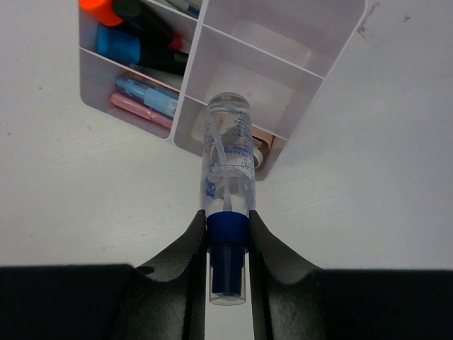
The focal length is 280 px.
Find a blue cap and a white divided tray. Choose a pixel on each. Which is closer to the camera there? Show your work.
Blue cap: pixel (117, 45), depth ≈ 23.4 cm
White divided tray: pixel (290, 51), depth ≈ 29.2 cm
Depths: 23.4 < 29.2
Closer to the camera: blue cap
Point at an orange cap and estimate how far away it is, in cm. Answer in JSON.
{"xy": [107, 18], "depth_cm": 21.6}
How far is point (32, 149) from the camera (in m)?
0.34
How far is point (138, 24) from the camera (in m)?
0.22
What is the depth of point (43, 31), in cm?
31.3
